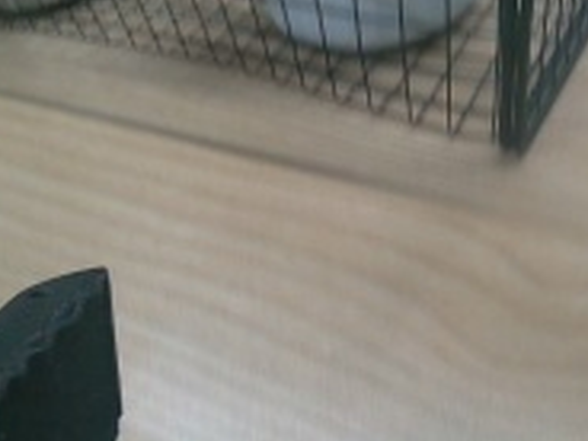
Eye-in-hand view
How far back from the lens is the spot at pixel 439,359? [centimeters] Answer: The estimated depth of the spot at pixel 439,359 from the camera is 15.5 centimeters.
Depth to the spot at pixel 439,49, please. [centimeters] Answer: The distance from the camera to the spot at pixel 439,49 is 24.1 centimeters.
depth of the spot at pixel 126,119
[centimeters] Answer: Along the camera's viewing axis, the spot at pixel 126,119 is 24.8 centimeters out.
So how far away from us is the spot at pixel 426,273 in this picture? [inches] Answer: From where the picture was taken, the spot at pixel 426,273 is about 6.8 inches away.
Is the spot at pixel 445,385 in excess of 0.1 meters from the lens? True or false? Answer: true
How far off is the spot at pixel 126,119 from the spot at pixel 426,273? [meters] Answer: A string stretched from the spot at pixel 426,273 to the spot at pixel 126,119 would measure 0.128 meters.
